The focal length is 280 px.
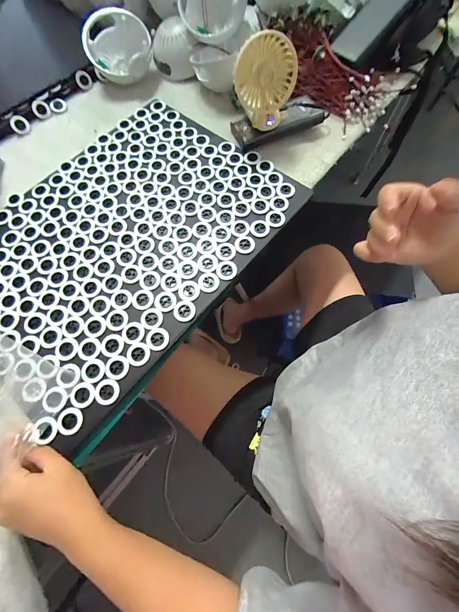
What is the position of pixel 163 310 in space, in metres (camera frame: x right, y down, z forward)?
(-0.087, 0.006, 0.361)

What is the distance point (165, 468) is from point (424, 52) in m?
1.43

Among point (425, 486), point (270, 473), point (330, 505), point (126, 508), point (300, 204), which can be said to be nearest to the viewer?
point (425, 486)

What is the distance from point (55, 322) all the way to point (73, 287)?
0.171 feet

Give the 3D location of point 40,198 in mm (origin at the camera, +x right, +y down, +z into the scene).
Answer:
(-295, -168, 429)

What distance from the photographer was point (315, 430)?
0.24 metres

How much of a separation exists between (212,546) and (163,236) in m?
1.04

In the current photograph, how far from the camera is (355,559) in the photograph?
0.536 feet

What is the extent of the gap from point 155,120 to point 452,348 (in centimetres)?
54.9

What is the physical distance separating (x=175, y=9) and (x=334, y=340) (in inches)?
25.18

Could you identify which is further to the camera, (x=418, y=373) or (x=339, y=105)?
(x=339, y=105)

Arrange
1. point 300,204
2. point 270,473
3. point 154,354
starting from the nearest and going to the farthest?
point 154,354 → point 270,473 → point 300,204

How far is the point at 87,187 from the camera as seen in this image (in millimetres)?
436

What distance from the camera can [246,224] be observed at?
1.350 ft

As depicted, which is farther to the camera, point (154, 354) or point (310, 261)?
point (310, 261)

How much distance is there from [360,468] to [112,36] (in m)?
0.74

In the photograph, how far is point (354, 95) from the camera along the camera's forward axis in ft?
1.68

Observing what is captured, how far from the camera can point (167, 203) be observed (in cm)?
42.6

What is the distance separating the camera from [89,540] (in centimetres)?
25.2

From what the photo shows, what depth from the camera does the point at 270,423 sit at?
0.39m

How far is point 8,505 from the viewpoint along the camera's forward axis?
239 mm

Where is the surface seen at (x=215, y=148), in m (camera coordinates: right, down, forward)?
(-0.024, -0.267, 0.468)

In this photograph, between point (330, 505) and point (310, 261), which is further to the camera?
point (310, 261)
